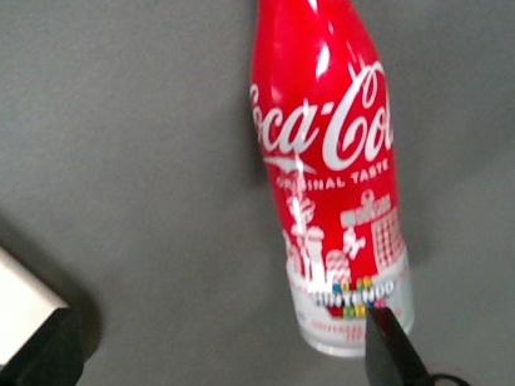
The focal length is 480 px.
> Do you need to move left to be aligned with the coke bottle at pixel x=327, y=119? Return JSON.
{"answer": false}
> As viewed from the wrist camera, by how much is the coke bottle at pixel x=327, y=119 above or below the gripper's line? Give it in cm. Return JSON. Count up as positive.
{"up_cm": 6.2}
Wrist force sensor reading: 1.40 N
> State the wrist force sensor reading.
1.40 N
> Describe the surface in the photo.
It is a plain, matte grey surface.
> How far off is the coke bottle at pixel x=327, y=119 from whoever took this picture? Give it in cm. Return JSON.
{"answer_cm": 16.6}
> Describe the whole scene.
A red and white Coca-Cola bottle with a decorated label lies on a plain grey surface. A pale object is partly visible at the left edge, and the dark tips of a gripper show at the bottom.
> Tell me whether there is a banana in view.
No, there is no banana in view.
